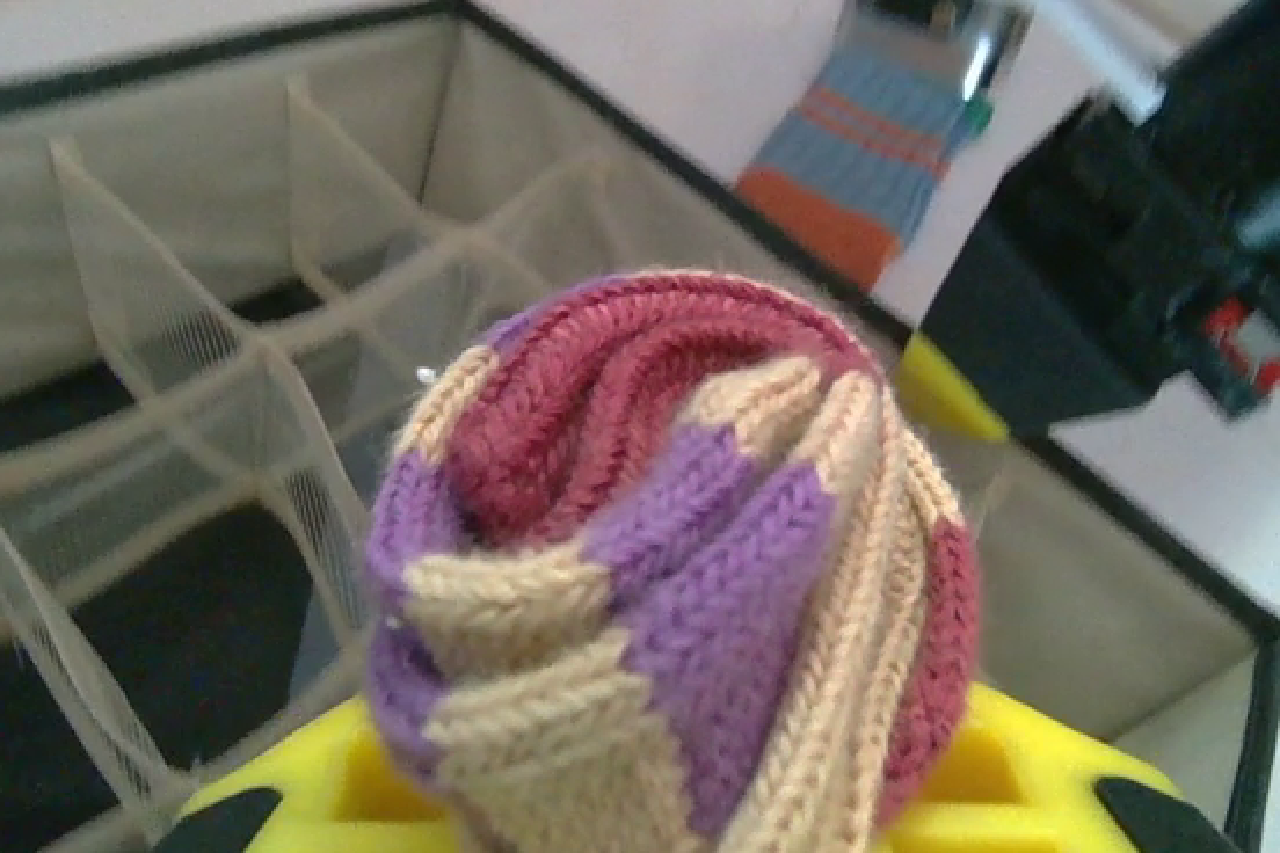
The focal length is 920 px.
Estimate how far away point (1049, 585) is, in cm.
25.5
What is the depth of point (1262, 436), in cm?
41.6
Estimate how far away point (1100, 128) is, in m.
0.179
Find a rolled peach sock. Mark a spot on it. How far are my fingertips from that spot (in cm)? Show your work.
Where the fingertips would meet: pixel (688, 685), depth ≈ 9.4 cm
Rolled peach sock: pixel (673, 559), depth ≈ 5.4 cm
Forward = object depth − fingertip depth = 5.4 − 9.4 = -4.0 cm
Right of the fingertips ≈ -0.2 cm
Down from the fingertips ≈ -2.2 cm
Total distance = √(forward² + right² + down²) = √((-4.0)² + (-0.2)² + (-2.2)²) = 4.6 cm
